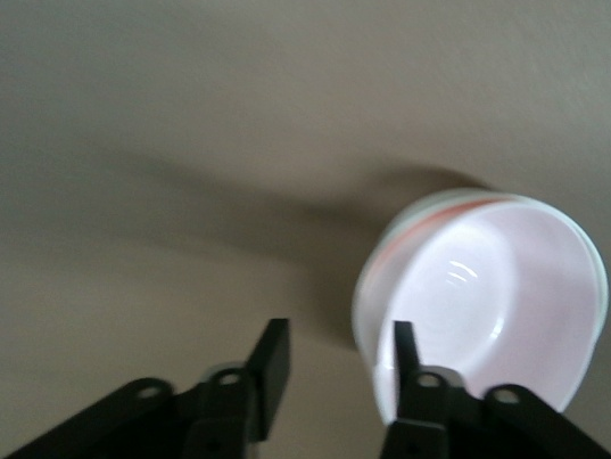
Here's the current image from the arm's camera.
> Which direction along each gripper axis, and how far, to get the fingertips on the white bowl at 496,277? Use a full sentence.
The fingertips will meet the white bowl at 496,277 after a gripper-frame move of 8 centimeters right, 2 centimeters up and 6 centimeters forward.
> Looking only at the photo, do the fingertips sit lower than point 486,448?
No.
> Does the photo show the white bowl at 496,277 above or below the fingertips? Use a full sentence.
In the photo, the white bowl at 496,277 is above the fingertips.
